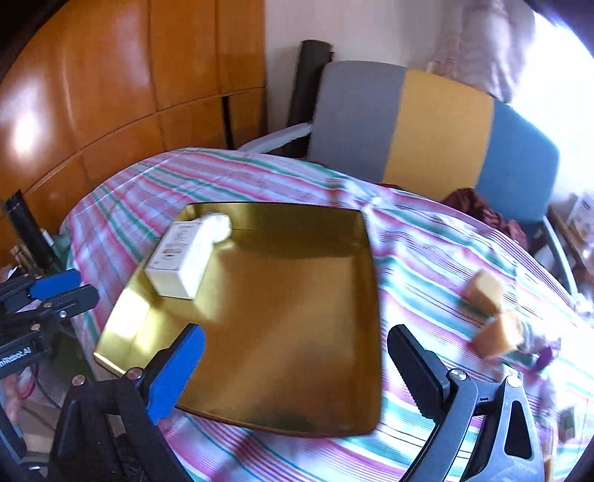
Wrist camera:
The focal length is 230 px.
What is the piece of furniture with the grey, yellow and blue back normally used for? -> Sitting on
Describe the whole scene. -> A table covered with a striped, multicoloured cloth holds a gold tray with a white box-like item in it, and several small objects lie on the cloth to the right. Behind the table is a chair with a grey, yellow and blue back, next to curved wooden panelling and a bright window. Black robotic gripper parts reach in from the lower edge and the left side.
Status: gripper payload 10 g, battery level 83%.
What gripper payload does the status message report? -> The reported gripper payload is 10 g.
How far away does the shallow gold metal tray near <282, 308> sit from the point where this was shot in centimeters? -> 26.1
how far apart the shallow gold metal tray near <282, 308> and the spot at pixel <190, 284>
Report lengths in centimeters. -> 11.9
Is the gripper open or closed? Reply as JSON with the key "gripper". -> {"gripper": "open"}
